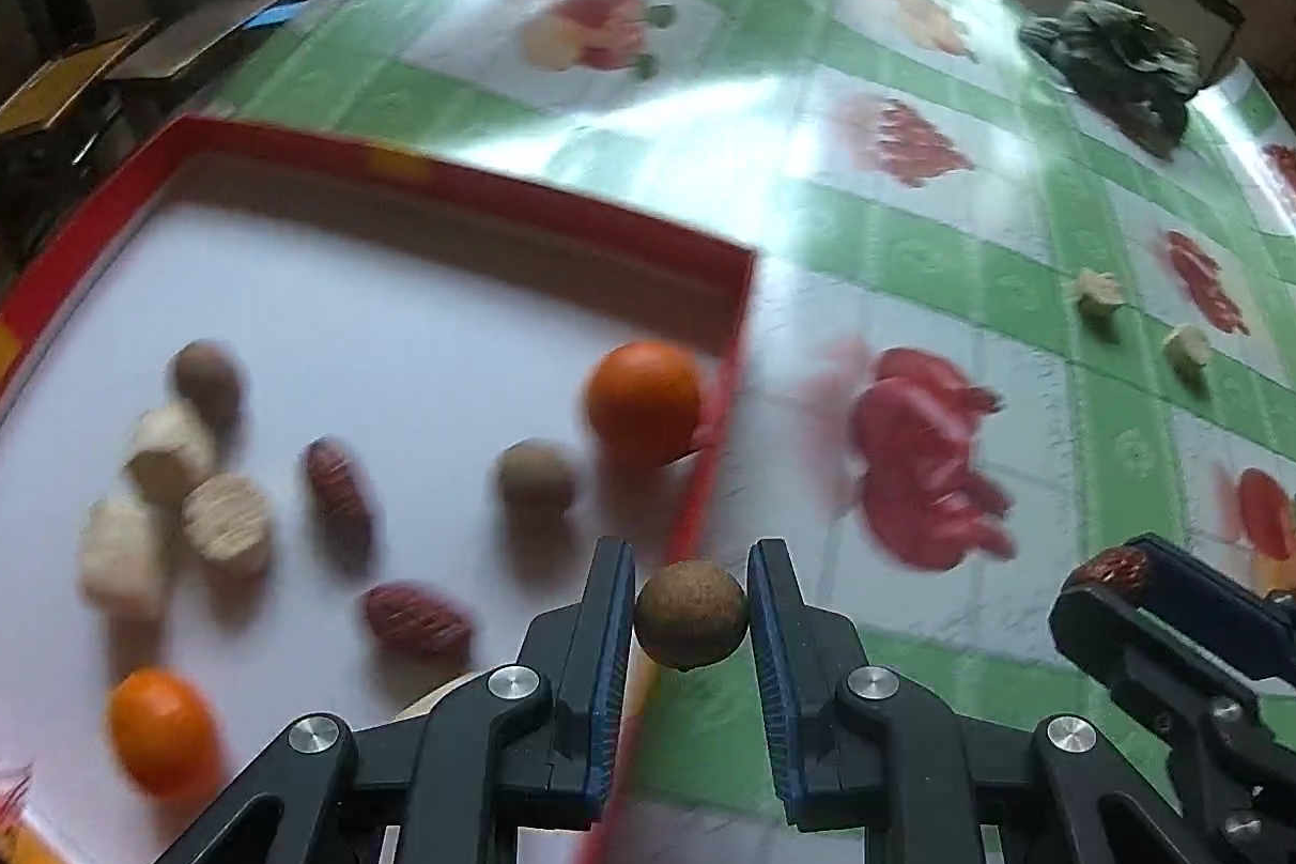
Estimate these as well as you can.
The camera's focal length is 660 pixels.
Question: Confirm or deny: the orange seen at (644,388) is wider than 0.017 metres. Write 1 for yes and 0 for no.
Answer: 1

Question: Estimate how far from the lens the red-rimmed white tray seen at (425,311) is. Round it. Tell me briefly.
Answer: Roughly 0.21 metres from the viewpoint.

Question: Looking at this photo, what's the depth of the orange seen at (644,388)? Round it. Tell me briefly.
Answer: Somewhere near 0.17 metres.

